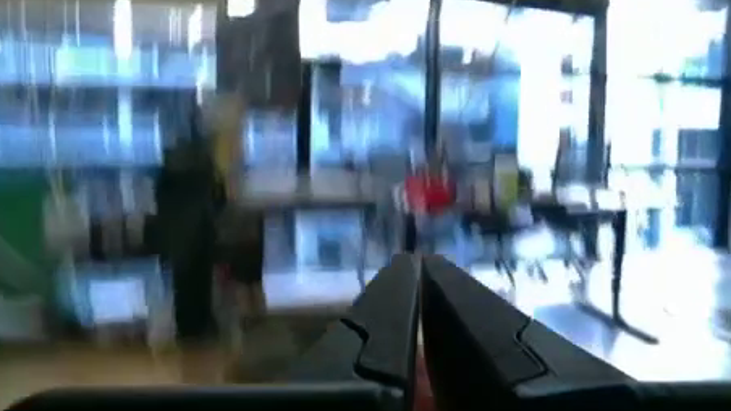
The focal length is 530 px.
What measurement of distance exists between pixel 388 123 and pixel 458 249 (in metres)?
1.101

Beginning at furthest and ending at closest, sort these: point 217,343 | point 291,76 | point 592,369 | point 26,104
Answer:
point 26,104 > point 291,76 > point 217,343 > point 592,369

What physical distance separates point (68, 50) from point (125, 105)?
0.405 m

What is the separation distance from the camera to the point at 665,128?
4.062m

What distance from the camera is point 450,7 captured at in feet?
11.174

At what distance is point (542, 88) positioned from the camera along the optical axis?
366.5cm

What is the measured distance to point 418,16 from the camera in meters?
3.362

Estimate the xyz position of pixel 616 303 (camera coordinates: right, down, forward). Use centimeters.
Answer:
(172.2, 66.8, 357.9)

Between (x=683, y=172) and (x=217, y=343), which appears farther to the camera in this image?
(x=683, y=172)

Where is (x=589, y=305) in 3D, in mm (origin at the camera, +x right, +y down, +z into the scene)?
(1555, 688, 3636)

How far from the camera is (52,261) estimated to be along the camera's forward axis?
71.8cm

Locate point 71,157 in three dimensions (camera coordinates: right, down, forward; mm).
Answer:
(-1617, -264, 2894)

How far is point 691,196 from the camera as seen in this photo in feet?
13.863

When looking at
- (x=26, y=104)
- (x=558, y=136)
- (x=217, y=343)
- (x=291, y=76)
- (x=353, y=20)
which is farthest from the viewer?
(x=558, y=136)

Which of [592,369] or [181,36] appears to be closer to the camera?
[592,369]

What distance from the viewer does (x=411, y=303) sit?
81 millimetres

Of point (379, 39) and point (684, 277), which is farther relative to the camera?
point (684, 277)

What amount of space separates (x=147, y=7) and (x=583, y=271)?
140.46 inches

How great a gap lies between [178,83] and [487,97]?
6.532 ft

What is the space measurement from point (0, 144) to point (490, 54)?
9.791 ft

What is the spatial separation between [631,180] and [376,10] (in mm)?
2389

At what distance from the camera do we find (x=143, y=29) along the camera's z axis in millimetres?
2918

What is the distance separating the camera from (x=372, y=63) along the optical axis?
333.9 cm
